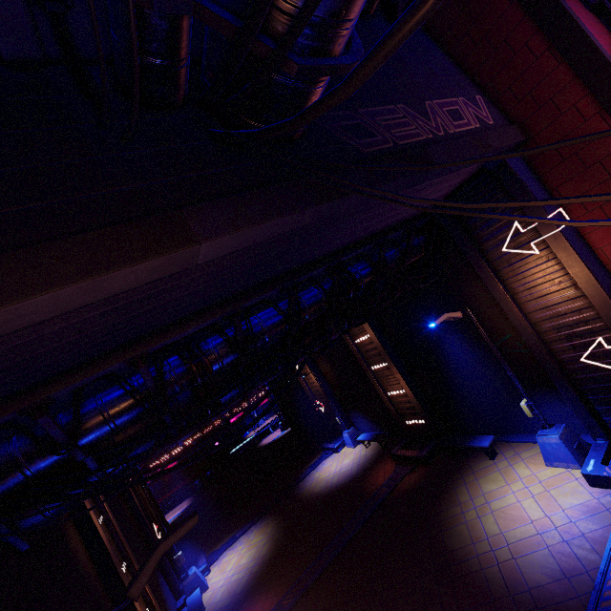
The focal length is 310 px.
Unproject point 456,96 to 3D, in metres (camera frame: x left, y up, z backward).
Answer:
(-3.94, 5.43, -7.95)

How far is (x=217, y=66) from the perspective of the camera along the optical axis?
3930mm

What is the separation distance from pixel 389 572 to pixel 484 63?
616 inches

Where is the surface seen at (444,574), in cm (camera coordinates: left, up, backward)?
(-399, -772, -877)

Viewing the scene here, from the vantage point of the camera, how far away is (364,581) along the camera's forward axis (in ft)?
33.2

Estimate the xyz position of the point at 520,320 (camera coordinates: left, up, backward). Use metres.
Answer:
(-6.83, -0.47, -9.70)

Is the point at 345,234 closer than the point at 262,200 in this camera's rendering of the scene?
No

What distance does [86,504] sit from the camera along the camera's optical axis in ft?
29.8

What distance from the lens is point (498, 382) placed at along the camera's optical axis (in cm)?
1208

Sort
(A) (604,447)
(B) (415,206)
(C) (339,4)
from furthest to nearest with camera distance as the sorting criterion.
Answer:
(A) (604,447), (C) (339,4), (B) (415,206)

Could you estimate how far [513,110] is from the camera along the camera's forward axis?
8477 mm

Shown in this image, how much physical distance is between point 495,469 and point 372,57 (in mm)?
13855

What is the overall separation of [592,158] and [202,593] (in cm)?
2267

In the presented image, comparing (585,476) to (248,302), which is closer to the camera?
(248,302)

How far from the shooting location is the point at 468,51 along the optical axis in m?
8.70

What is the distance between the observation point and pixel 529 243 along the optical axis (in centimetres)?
887

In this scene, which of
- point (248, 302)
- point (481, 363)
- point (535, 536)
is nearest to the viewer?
point (248, 302)

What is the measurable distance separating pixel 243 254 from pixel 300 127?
6.74 ft

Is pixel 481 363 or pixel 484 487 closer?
pixel 484 487

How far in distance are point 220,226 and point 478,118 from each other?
793cm

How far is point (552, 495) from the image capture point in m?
9.10

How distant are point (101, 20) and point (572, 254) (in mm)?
10640

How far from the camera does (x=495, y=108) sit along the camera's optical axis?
857 cm
